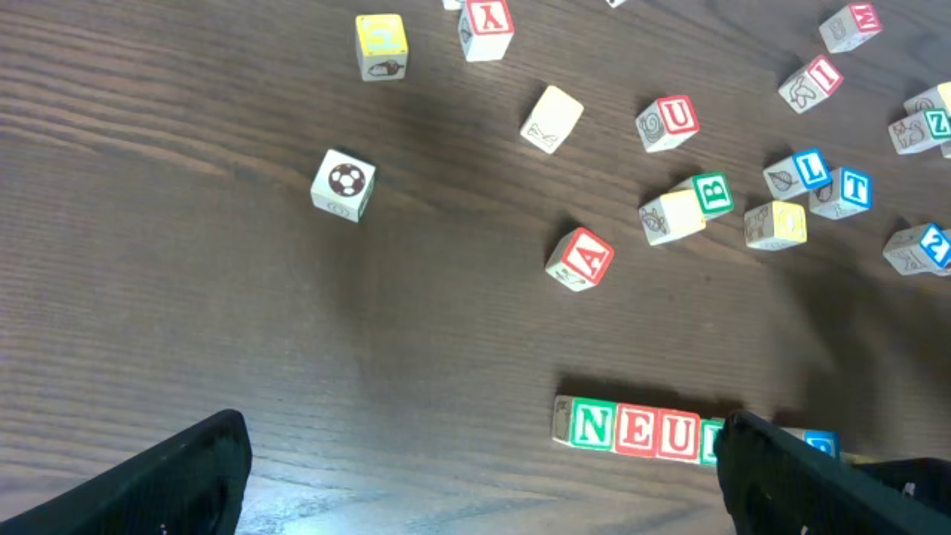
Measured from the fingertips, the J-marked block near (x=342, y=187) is 0.224 m away.
